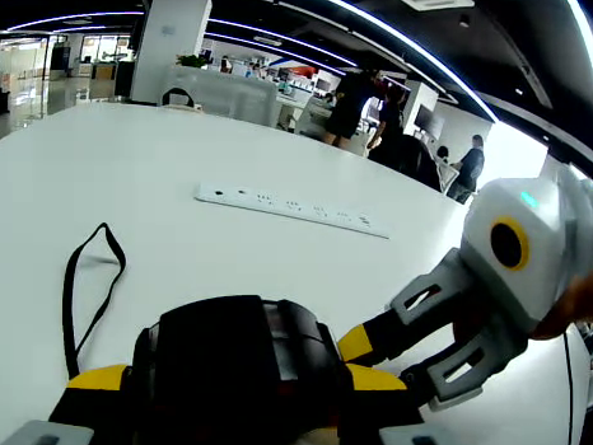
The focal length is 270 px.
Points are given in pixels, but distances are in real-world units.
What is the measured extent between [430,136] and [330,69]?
11.186ft

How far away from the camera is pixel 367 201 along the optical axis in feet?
1.73

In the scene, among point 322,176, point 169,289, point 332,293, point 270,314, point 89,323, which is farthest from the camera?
point 322,176

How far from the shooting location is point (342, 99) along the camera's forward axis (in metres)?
2.71

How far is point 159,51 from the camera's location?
3766 mm

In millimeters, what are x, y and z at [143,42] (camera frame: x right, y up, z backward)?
(-2608, 3486, -3552)

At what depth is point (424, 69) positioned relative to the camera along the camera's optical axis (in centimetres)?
467.9

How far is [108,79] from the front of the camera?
399.9 cm

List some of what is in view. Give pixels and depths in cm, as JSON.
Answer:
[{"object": "black tape measure", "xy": [233, 351], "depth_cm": 7.0}]

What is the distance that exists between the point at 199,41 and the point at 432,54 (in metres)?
4.26

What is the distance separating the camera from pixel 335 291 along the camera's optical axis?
24.8 centimetres

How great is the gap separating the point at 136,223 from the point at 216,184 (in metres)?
0.14

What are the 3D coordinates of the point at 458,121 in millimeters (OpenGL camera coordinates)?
(3976, 2443, -5238)

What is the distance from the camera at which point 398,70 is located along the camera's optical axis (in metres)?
5.44

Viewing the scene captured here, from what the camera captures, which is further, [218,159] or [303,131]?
[303,131]

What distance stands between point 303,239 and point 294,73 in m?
6.47

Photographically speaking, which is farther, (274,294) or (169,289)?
(274,294)

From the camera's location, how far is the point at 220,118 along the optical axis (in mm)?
775
